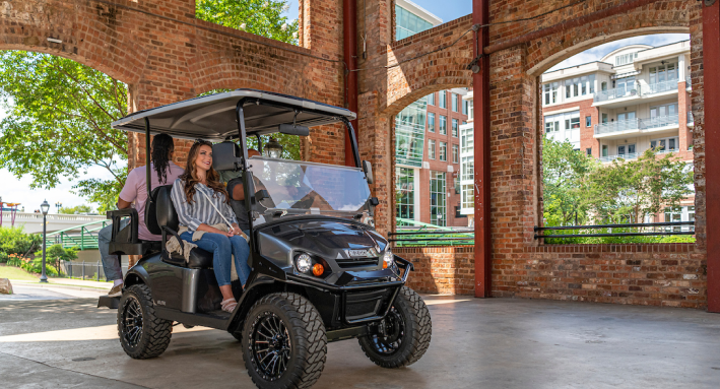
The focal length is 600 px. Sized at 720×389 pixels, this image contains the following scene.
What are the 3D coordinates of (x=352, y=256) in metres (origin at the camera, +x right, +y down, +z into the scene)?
(-0.05, 0.40, 3.87)

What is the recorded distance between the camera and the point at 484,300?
9541mm

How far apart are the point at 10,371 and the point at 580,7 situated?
8.66 meters

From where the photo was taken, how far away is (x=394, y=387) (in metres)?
3.87

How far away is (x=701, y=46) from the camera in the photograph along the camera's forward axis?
25.6ft

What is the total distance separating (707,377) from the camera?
4046 millimetres

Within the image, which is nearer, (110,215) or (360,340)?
(360,340)

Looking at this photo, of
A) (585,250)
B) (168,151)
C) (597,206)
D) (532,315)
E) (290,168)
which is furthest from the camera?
(597,206)

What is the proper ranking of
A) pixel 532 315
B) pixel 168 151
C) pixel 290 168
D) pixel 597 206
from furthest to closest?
pixel 597 206
pixel 532 315
pixel 168 151
pixel 290 168

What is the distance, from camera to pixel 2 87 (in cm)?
1612

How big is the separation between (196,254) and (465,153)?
53.2 m

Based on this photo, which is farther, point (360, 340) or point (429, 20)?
point (429, 20)

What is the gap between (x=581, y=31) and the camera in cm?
910

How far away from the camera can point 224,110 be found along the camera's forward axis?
4.88m

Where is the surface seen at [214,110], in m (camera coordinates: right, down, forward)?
(-1.21, -0.70, 4.94)

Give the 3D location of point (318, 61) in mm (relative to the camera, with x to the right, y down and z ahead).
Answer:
(-884, -2819, 12614)

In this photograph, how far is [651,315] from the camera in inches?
286

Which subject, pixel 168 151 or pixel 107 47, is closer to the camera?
pixel 168 151

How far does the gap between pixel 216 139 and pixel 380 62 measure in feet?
23.1

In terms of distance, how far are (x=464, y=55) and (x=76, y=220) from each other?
146 ft

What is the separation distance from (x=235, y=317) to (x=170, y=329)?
108 centimetres

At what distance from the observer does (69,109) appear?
17.4 m

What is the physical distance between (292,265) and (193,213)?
4.13 feet
